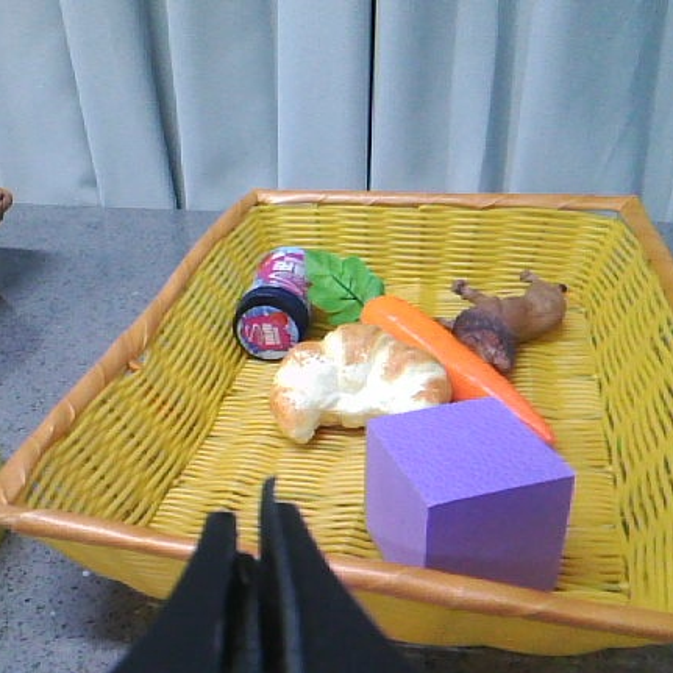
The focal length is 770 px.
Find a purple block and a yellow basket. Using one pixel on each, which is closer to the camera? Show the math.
Purple block: at (469, 492), depth ≈ 28.5 cm
Yellow basket: at (163, 437), depth ≈ 40.7 cm
Depths: 28.5 < 40.7
Closer to the camera: purple block
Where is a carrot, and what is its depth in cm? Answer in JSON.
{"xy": [475, 378], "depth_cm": 42.1}
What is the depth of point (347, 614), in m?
0.082
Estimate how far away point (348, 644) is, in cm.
7.7
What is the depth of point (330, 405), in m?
0.414
